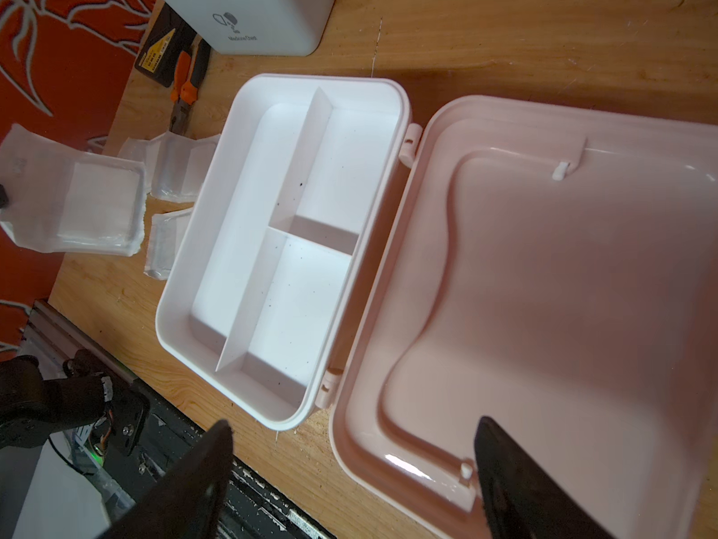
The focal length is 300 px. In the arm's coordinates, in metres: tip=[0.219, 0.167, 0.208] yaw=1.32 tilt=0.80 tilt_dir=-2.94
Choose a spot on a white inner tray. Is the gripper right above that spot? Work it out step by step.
White inner tray: pixel (264, 272)
Where the gripper would land: (423, 391)
Error right in the picture ≈ -0.114 m
Error up in the picture ≈ 0.073 m
Picture right, in the arm's axes = (cos(yaw), sin(yaw)) = (cos(1.32), sin(1.32)) = (0.248, 0.969)
Picture up, in the arm's axes = (-sin(yaw), cos(yaw)) = (-0.969, 0.248)
Move = error right · picture right + error up · picture up = -0.114 · (0.248, 0.969) + 0.073 · (-0.969, 0.248) = (-0.099, -0.092) m
Target = tip + move = (0.219, 0.167) + (-0.099, -0.092) = (0.120, 0.075) m
Distance to move = √((-0.099)² + (-0.092)²) = 0.135 m
Lined up (within 0.02 m)? 0.135 ≥ 0.02, so no
